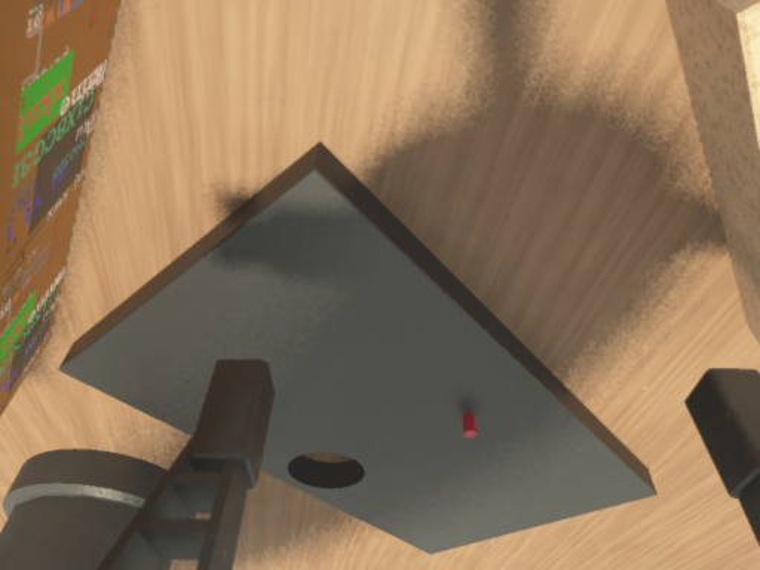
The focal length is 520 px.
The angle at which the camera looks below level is 46 degrees.
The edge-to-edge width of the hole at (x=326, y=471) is 3 cm.
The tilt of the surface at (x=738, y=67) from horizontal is 90 degrees.
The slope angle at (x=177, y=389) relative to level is 0 degrees.
